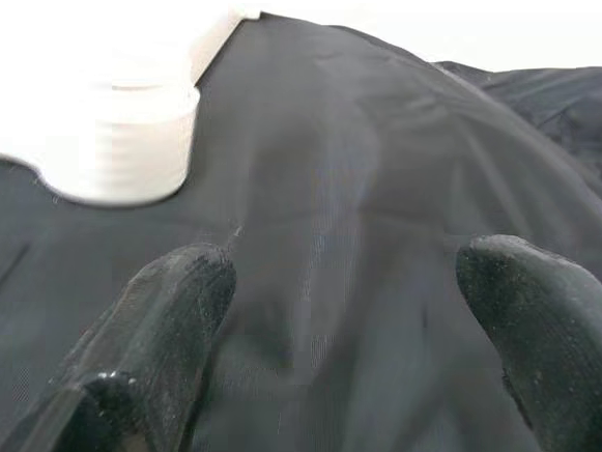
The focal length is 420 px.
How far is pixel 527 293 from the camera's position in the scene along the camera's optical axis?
7.6cm

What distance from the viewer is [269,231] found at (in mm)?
164

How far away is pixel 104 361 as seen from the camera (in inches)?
2.52

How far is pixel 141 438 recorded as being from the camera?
0.07 metres

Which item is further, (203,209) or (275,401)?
(203,209)

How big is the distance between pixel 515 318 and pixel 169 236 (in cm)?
11.7

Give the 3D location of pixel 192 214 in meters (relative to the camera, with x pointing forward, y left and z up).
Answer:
(0.166, 0.043, 0.005)

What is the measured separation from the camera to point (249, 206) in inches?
6.86

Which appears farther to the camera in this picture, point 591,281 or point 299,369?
point 299,369

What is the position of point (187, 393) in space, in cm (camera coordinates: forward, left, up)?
(7.8, 2.1, -3.1)

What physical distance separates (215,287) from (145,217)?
0.261ft

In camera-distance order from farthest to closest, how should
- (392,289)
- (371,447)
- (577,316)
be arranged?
(392,289)
(371,447)
(577,316)

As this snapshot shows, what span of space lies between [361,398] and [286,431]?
0.02 metres

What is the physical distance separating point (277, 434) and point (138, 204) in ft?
0.33

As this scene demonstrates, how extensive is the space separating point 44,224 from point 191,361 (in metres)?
0.10

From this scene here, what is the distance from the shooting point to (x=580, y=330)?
64mm

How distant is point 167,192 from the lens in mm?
168

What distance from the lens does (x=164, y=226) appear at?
0.518 ft

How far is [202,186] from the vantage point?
179 mm

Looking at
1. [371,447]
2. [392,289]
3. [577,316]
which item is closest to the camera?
[577,316]

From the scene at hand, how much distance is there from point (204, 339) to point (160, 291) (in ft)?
0.07

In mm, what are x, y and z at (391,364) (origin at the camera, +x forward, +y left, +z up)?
(123, -26, -41)

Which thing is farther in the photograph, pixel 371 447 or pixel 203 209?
pixel 203 209
